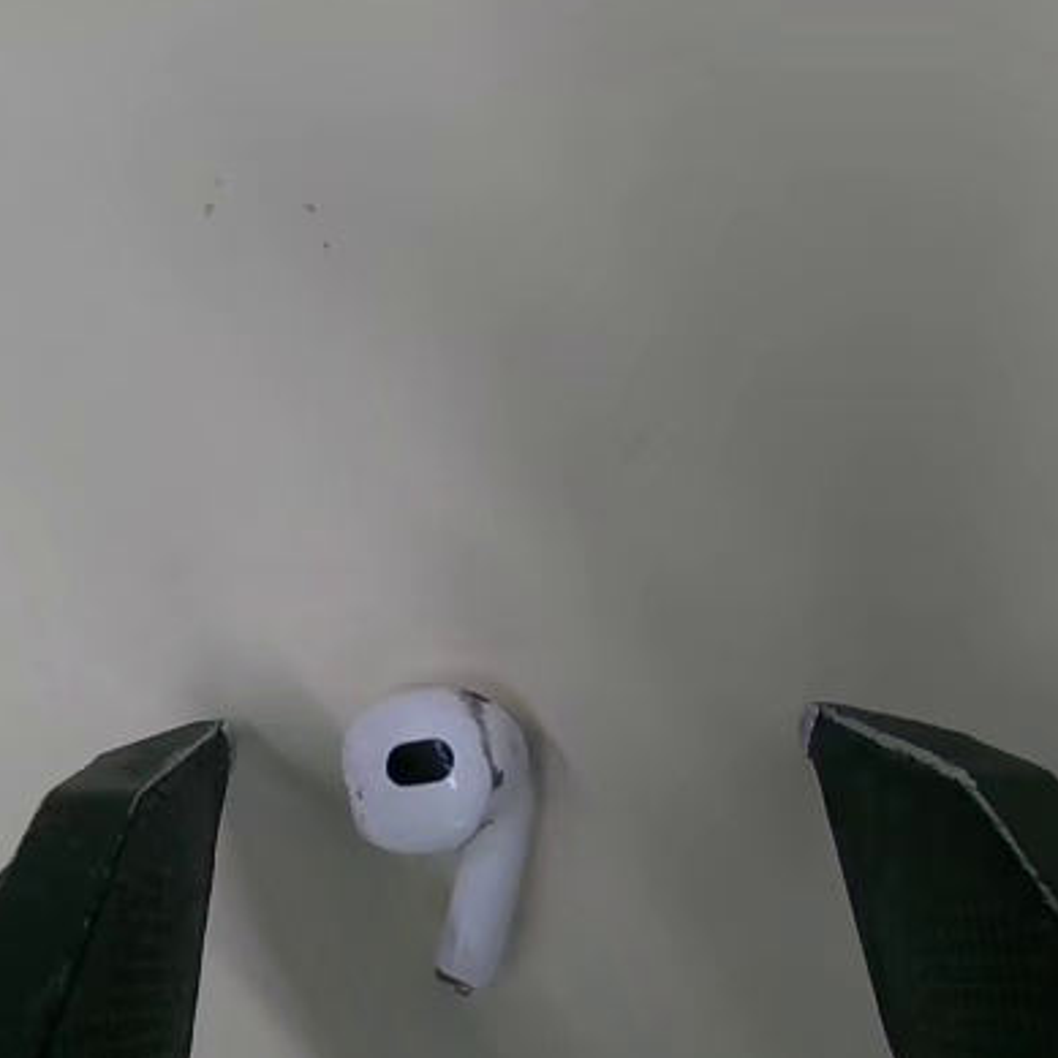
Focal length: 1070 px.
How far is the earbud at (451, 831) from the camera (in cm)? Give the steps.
True size ~ 3.1 cm
Opposite edges: (420, 689), (486, 987)
Size in the image = sqrt((486 - 420)**2 + (987 - 689)**2) = 305 px
Depth = focal length * true size / size in the image = 1070 * 3.1 / 305 = 10.9 cm
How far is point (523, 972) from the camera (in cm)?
11.2
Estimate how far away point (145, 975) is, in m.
0.075
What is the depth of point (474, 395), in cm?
10.1
